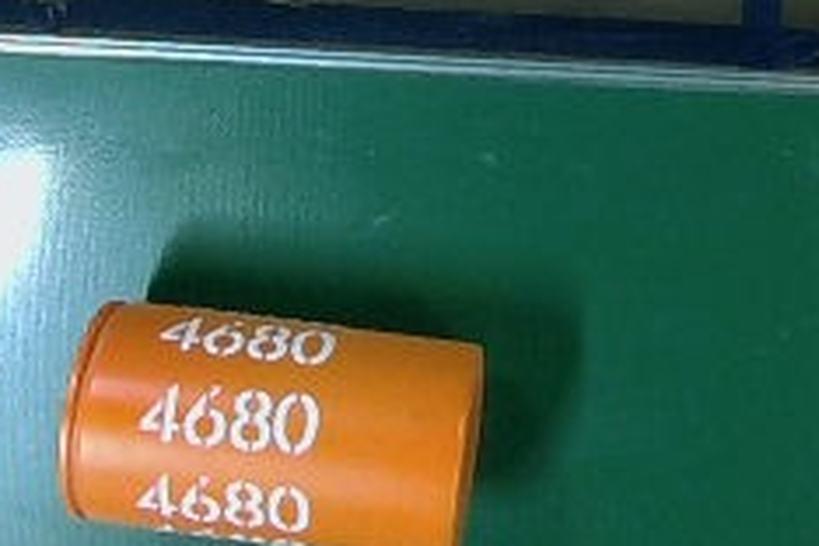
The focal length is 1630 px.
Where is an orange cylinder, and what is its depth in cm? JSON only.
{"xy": [225, 425], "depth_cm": 32.3}
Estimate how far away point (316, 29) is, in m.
0.412
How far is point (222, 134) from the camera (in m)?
0.346
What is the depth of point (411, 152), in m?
0.345
